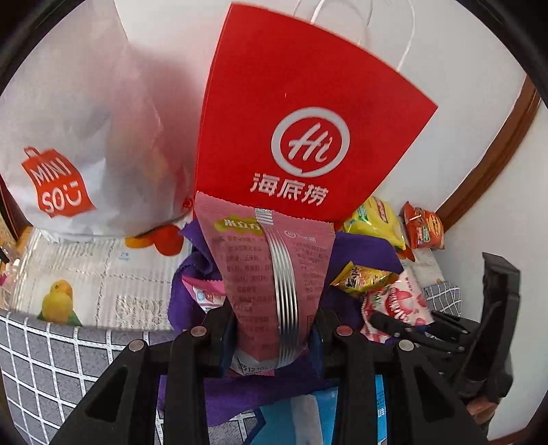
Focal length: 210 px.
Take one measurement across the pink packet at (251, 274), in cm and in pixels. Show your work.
Real size ≈ 5.9 cm
Endpoints: (238, 334), (267, 209)
Apparent size = sqrt((267 - 238)^2 + (334 - 209)^2) = 128 px
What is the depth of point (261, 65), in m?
0.125
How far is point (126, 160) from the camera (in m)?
0.148
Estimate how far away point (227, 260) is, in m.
0.081
